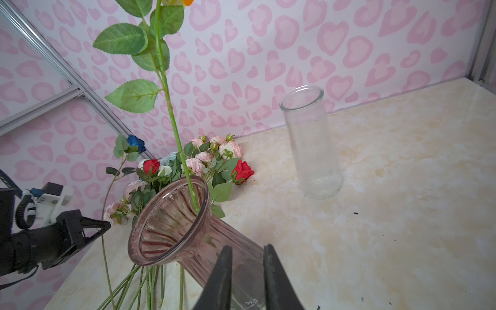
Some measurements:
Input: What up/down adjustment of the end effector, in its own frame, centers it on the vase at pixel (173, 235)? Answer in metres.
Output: The up/down move of the end effector in its own frame that lines it up with the vase at pixel (173, 235) is 0.088 metres down.
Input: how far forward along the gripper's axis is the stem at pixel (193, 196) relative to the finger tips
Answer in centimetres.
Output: Approx. 10.3 centimetres.
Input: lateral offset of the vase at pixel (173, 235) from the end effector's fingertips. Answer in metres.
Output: That's 0.087 metres left.
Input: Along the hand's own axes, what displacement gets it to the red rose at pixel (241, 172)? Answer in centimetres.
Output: Go 0.7 centimetres left, 16.0 centimetres down and 33.5 centimetres forward.
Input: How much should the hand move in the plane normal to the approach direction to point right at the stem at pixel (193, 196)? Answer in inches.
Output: The alignment correction needed for the stem at pixel (193, 196) in the gripper frame is 2.4 inches left and 1.8 inches down.
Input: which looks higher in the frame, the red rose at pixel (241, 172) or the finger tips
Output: The red rose at pixel (241, 172) is higher in the frame.
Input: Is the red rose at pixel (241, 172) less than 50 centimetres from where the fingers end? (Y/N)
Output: Y
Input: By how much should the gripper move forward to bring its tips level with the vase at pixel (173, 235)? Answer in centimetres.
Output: Approximately 8.7 centimetres.
